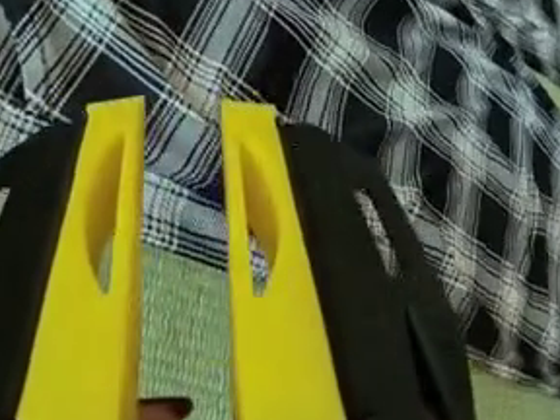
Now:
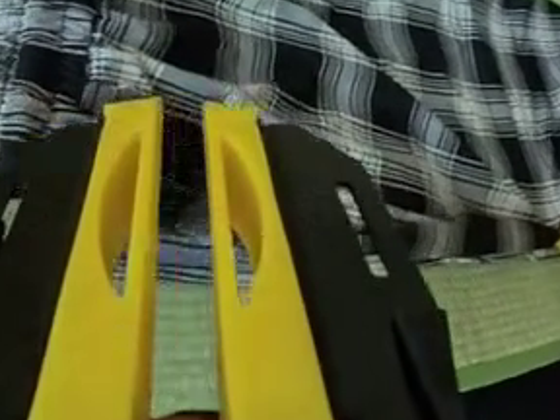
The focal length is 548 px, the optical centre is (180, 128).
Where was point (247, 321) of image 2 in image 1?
moved
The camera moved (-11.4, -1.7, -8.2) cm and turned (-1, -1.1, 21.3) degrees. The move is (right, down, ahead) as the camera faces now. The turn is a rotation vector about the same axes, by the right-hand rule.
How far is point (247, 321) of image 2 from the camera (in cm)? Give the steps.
In image 1: it moved, so can't triangulate
Depth by eye ~ 7.5 cm
